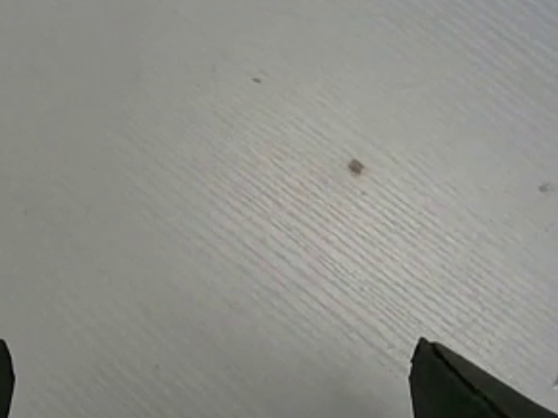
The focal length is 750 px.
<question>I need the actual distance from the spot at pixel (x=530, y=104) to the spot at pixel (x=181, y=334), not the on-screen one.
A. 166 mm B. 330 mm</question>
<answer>A</answer>
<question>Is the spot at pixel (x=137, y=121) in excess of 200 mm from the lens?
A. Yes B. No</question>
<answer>A</answer>
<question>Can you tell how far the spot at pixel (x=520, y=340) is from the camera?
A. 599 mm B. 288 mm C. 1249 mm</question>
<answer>B</answer>
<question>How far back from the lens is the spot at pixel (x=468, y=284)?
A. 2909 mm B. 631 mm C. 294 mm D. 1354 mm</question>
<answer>C</answer>
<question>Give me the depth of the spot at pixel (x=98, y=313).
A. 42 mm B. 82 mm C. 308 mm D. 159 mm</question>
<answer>C</answer>
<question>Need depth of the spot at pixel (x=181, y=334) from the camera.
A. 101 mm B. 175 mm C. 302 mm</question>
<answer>C</answer>
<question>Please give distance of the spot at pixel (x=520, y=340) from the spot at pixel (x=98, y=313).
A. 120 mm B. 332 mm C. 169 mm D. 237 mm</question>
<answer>C</answer>
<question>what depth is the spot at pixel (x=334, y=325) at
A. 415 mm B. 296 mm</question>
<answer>B</answer>
